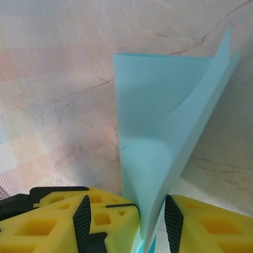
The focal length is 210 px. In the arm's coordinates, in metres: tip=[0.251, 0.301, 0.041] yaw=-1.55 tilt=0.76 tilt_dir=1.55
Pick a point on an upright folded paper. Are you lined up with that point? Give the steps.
Upright folded paper: at (163, 121)
Where the gripper would land if it went straight down: (165, 174)
Error right in the picture ≈ -0.002 m
Error up in the picture ≈ 0.031 m
Picture right, in the arm's axes = (cos(yaw), sin(yaw)) = (cos(-1.55), sin(-1.55)) = (0.021, -1.000)
Picture up, in the arm's axes = (-sin(yaw), cos(yaw)) = (1.000, 0.021)
Move = error right × picture right + error up × picture up = -0.002 × (0.021, -1.000) + 0.031 × (1.000, 0.021) = (0.031, 0.003) m
Goal = tip + move = (0.251, 0.301) + (0.031, 0.003) = (0.282, 0.304) m
Length of the move = √(0.031² + 0.003²) = 0.031 m
Lined up (within 0.02 m)? 0.031 ≥ 0.02, so no
